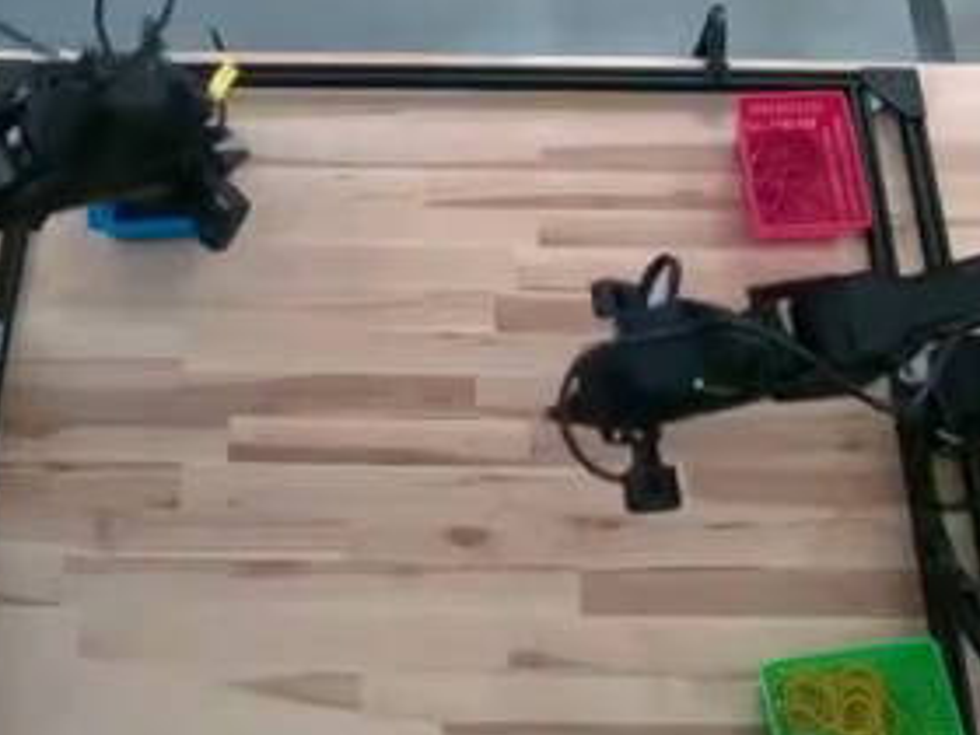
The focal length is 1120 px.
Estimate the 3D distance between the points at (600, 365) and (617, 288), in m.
0.092
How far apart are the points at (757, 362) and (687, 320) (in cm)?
6.1
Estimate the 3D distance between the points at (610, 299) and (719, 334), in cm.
15.5
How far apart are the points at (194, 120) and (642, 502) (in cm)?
44.9
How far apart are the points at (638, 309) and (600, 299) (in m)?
0.036
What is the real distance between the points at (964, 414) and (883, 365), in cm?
21.0
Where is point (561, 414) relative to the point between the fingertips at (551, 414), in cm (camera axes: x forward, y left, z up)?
-1.8, -0.6, 0.3
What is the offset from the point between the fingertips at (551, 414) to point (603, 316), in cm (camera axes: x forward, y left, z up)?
-6.0, -3.4, 8.5
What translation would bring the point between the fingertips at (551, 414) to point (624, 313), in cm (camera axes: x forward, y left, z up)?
-5.9, -5.0, 8.7
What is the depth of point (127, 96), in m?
0.787
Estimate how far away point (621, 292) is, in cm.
87.1
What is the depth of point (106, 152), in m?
0.814
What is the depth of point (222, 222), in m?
0.893
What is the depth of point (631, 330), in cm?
87.6
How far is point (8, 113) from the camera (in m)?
0.814
